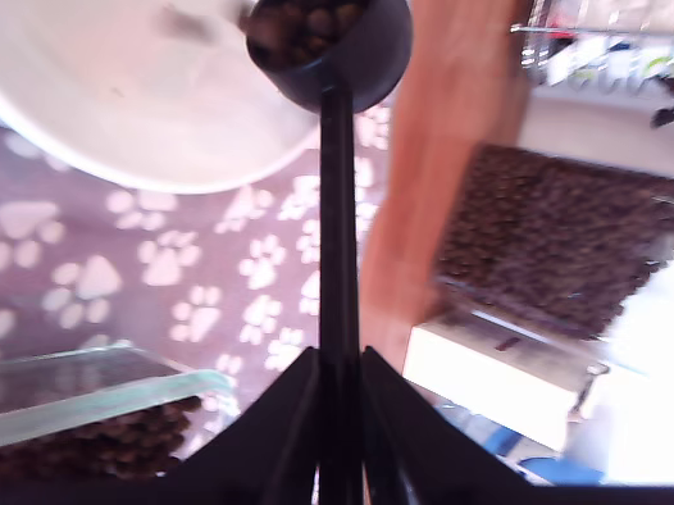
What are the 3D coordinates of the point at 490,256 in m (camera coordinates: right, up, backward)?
(0.130, -0.004, -0.493)

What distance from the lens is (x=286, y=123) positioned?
18.6cm

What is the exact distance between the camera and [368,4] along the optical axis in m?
0.16

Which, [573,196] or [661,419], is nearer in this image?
[573,196]

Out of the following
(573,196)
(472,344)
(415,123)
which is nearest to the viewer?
(415,123)

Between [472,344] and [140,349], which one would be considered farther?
[472,344]

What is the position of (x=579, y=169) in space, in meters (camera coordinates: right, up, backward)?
(0.193, 0.066, -0.464)

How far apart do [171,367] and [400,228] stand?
253 mm

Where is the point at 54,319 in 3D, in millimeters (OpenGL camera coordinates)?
(-115, -27, -237)

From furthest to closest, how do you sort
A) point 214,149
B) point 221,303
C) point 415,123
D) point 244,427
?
point 415,123 → point 221,303 → point 214,149 → point 244,427

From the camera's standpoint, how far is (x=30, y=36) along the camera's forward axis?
0.505 ft

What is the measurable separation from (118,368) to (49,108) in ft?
0.39

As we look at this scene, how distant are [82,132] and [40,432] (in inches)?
3.57

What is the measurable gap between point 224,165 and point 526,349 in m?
0.40

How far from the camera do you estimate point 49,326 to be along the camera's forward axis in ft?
0.77

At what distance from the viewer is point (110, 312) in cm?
25.8

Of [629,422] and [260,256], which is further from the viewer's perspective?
[629,422]

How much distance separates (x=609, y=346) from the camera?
1.805ft

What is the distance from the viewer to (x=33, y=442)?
0.20 meters

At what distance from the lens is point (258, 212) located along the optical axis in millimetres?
310

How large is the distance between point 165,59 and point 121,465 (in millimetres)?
157

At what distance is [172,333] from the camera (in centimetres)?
29.1

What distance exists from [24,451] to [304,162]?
0.636 feet
